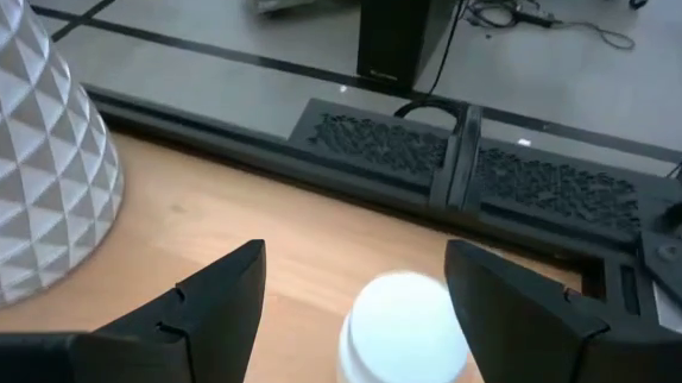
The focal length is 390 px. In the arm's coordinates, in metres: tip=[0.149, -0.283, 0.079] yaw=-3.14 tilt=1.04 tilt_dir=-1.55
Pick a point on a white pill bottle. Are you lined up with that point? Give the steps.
White pill bottle: pixel (403, 337)
Where the gripper would land if lowered vertically: (343, 350)
Error right in the image ~ 0.015 m
Error up in the image ~ -0.017 m, ignoring height (the point only appears above the landing spot because of the viewpoint)
Image right, in the arm's axes = (cos(yaw), sin(yaw)) = (cos(-3.14), sin(-3.14)) = (-1.000, -0.002)
Image up, in the arm's axes = (-sin(yaw), cos(yaw)) = (0.002, -1.000)
Move = error right * image right + error up * image up = 0.015 * (-1.000, -0.002) + (-0.017) * (0.002, -1.000) = (-0.015, 0.017) m
Goal = tip + move = (0.149, -0.283) + (-0.015, 0.017) = (0.134, -0.266) m
Distance to move = sqrt((-0.015)**2 + 0.017**2) = 0.023 m
Lined up (within 0.02 m)? 0.023 >= 0.02, so no
